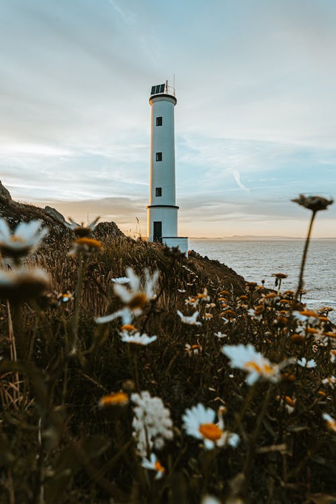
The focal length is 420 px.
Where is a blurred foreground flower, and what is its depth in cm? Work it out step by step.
Pixel: (253, 363)
Endpoints: (222, 348), (279, 375)
Span in the image = √((279 − 222)² + (375 − 348)²) = 63 px
True span ≈ 5.3 cm
Distance from the camera = focal length × true span / span in the image = 420 × 5.3 / 63 = 35.3 cm
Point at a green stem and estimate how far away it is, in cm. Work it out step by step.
Pixel: (254, 441)
Endpoints: (246, 495), (270, 385)
Span in the image = √((270 − 246)² + (495 − 385)²) = 113 px
True span ≈ 9.5 cm
Distance from the camera = focal length × true span / span in the image = 420 × 9.5 / 113 = 35.3 cm
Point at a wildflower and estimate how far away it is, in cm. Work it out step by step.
Pixel: (150, 423)
Endpoints: (146, 391), (156, 449)
Span in the image = √((156 − 146)² + (449 − 391)²) = 59 px
True span ≈ 5.6 cm
Distance from the camera = focal length × true span / span in the image = 420 × 5.6 / 59 = 39.9 cm
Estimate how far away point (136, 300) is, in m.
0.408
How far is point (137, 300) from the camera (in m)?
0.408
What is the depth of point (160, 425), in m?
0.398
